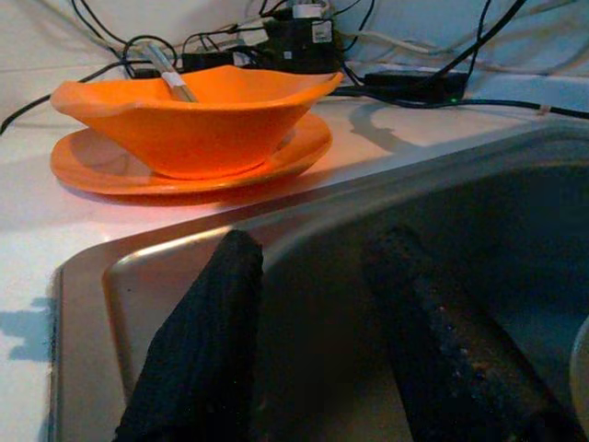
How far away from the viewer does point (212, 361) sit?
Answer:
0.062 m
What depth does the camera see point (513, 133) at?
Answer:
0.337 m
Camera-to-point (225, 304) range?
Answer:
0.072 m
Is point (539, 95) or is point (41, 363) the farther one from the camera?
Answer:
point (539, 95)
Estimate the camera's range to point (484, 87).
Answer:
0.444 m
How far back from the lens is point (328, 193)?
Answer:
0.234 m
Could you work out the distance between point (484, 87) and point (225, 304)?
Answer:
0.482 m
